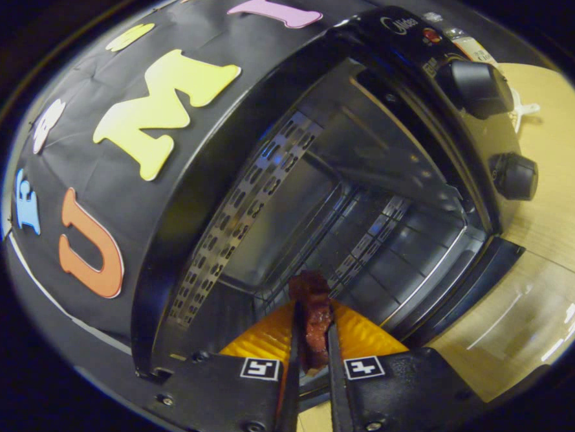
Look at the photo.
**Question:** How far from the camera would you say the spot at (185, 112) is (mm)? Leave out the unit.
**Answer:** 382

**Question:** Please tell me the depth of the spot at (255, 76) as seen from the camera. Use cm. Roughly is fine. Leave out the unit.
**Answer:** 39

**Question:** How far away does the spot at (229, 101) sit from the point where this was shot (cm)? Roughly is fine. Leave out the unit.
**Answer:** 39

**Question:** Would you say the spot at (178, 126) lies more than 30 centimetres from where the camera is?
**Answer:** Yes

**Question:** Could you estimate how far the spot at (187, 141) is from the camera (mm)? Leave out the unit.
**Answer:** 397

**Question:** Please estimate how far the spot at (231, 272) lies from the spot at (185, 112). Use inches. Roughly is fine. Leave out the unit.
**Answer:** 16

